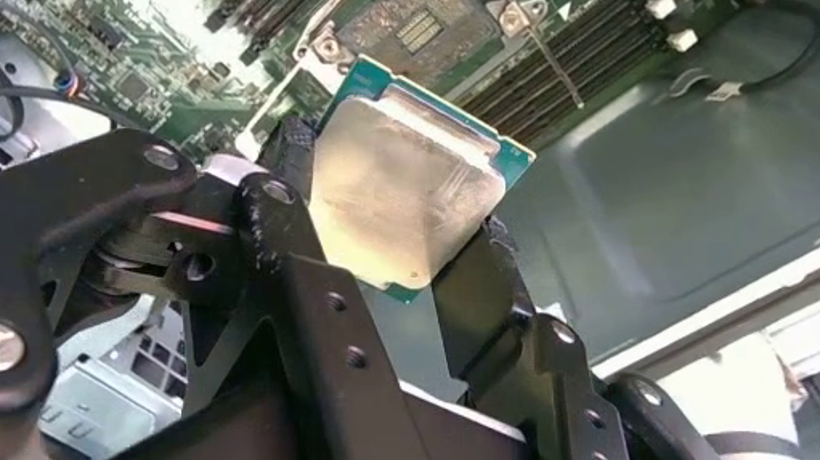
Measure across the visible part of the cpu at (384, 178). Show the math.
True span ≈ 4.2 cm
Endpoints: (314, 138), (474, 231)
Span in pixels = sqrt((474 - 314)^2 + (231 - 138)^2) = 185 px
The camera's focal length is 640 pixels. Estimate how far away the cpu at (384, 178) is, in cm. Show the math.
Distance = focal length * true span / span in pixels = 640 * 4.2 / 185 = 14.5 cm
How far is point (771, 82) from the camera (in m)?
0.250
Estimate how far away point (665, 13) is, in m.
0.269
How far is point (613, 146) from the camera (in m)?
0.298
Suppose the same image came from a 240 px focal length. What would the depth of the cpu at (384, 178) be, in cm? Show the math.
Distance = focal length * true span / span in pixels = 240 * 4.2 / 185 = 5.4 cm
